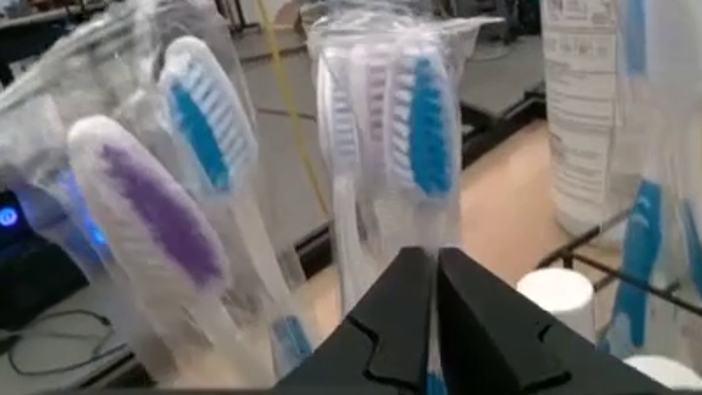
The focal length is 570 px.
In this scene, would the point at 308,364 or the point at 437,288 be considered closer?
the point at 308,364

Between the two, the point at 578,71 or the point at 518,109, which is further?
the point at 518,109

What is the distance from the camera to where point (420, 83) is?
0.320ft

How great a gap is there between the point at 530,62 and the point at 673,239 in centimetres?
394.8

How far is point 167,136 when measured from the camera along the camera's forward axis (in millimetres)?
87

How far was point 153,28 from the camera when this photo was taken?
0.299ft

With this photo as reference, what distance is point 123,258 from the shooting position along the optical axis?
0.08 meters

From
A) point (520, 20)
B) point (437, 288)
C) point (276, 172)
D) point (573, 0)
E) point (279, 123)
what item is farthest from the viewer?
point (520, 20)

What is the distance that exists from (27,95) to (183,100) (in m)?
0.02

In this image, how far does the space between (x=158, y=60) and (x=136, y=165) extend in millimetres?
21

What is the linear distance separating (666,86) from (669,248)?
5.0cm

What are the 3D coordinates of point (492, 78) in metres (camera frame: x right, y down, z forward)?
(0.922, -0.779, 3.633)

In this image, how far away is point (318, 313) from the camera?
355mm

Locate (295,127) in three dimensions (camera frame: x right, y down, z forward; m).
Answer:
(-0.338, -0.437, 3.516)

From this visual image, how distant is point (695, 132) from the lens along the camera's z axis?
0.393 ft

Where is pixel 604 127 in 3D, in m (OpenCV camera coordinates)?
(0.146, -0.040, 0.318)

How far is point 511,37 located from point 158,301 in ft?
15.72

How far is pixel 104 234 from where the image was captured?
0.08 meters

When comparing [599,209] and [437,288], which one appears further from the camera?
[599,209]

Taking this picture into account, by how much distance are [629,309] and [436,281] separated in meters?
0.10

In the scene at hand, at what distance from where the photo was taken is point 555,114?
13.64 inches

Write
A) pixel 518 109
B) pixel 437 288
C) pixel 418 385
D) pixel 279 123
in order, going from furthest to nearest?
pixel 279 123, pixel 518 109, pixel 437 288, pixel 418 385

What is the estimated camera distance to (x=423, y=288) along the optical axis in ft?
0.28
